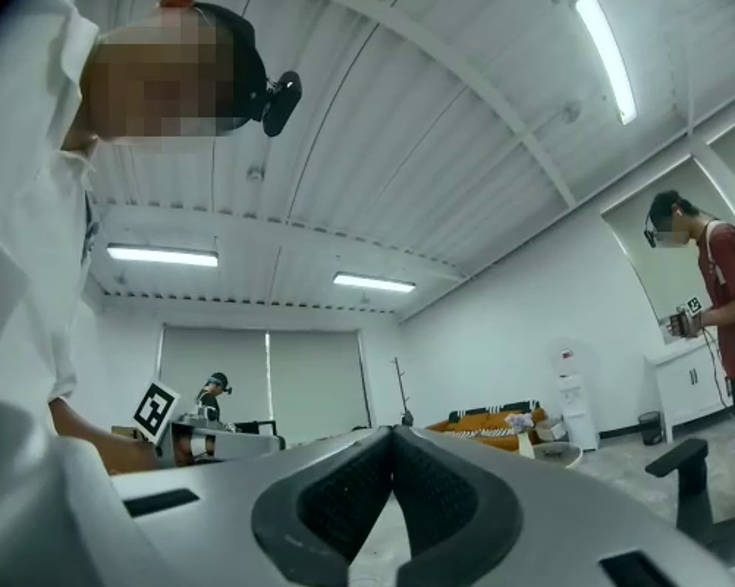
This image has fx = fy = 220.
The 3D distance between pixel (489, 194) and pixel (393, 128) comes to 4.3 feet.
The range from the camera to pixel (310, 354) is 13.0 feet.
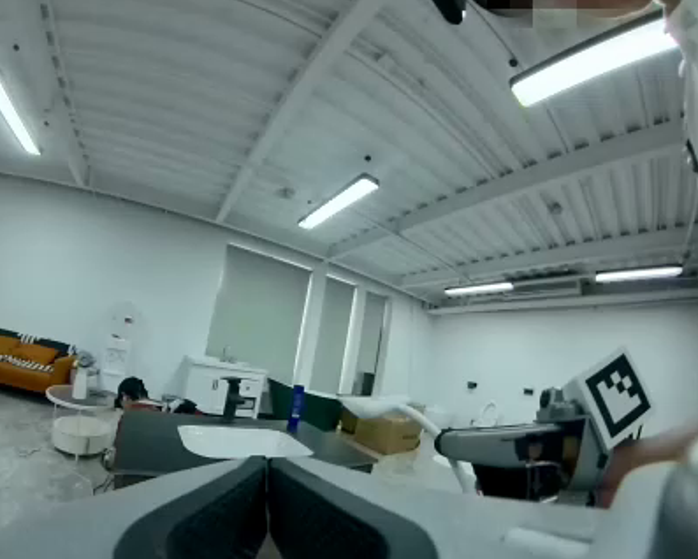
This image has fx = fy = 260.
The 3D distance between pixel (150, 278) and pixel (85, 326) comes to 3.6 feet.
The range from the camera to pixel (85, 290) is 7.5 feet.
